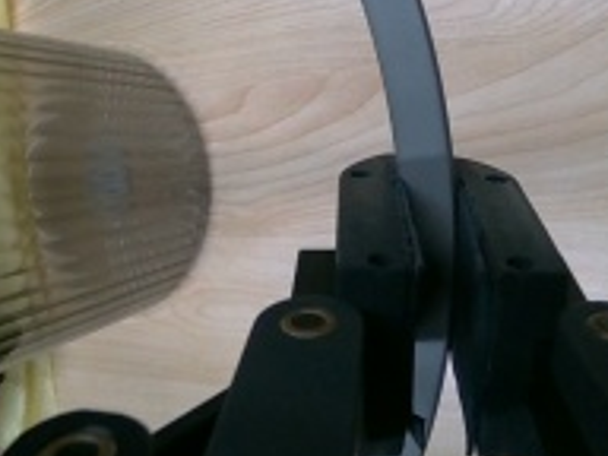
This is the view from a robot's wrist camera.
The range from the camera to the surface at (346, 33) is 0.35 m.
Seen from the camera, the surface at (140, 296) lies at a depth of 0.40 m.
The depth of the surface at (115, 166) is 0.35 m.
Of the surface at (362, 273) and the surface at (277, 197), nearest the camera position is the surface at (362, 273).
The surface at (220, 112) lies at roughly 0.40 m from the camera.
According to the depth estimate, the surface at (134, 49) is 0.43 m from the camera.
